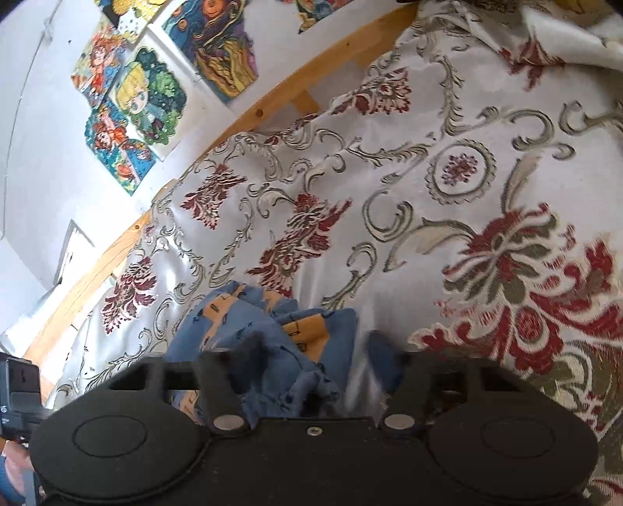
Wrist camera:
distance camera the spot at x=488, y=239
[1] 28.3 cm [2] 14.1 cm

2

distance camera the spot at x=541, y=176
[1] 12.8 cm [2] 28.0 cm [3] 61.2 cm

1

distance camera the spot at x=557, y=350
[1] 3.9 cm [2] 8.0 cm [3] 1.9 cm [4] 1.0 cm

2

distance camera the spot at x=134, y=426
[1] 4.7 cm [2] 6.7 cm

1

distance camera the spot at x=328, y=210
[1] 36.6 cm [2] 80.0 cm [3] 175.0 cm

1

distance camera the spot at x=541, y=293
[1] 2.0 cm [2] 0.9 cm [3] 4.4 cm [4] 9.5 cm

4

